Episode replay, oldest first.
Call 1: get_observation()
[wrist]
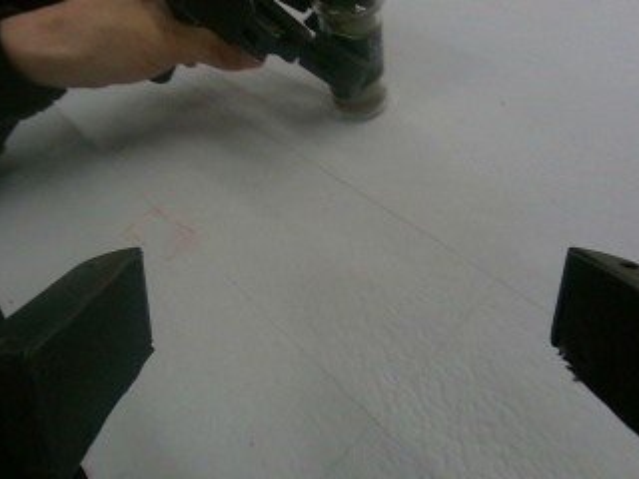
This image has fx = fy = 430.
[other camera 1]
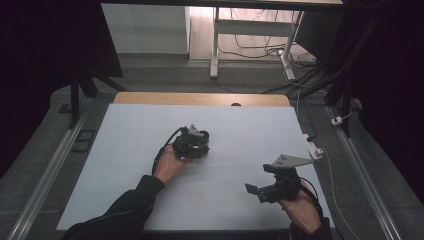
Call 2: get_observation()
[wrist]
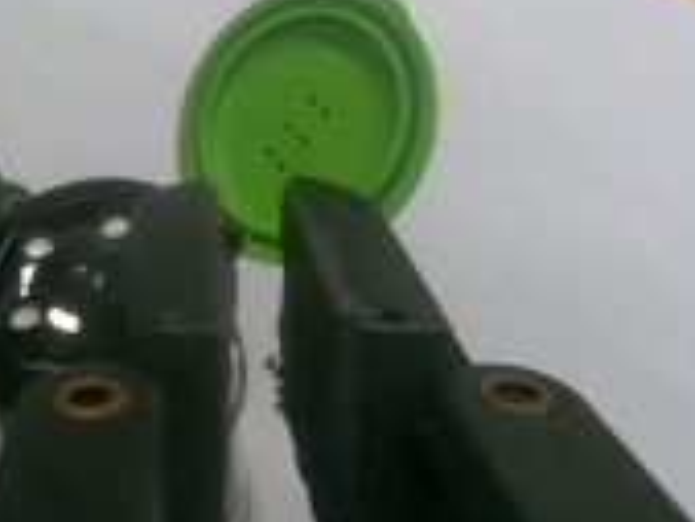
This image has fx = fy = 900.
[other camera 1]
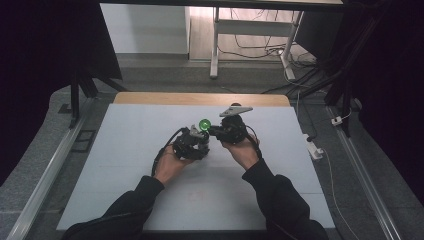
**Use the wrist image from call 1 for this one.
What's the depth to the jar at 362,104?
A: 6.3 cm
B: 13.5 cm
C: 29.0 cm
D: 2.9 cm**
C: 29.0 cm

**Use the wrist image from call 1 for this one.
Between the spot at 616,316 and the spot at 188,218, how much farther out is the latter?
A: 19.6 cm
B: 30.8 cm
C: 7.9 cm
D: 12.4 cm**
A: 19.6 cm

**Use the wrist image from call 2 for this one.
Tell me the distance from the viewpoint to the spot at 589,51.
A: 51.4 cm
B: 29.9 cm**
B: 29.9 cm

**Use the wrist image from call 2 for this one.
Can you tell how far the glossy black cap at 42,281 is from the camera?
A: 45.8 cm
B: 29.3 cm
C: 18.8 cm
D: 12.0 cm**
D: 12.0 cm

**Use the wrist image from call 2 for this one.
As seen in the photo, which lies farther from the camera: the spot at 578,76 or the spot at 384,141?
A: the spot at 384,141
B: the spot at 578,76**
B: the spot at 578,76

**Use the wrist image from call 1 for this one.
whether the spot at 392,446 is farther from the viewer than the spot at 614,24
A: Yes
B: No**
B: No

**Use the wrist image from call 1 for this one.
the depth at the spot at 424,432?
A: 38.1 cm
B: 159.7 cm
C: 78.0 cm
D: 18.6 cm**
D: 18.6 cm

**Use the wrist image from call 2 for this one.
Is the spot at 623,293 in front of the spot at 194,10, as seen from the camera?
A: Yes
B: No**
A: Yes

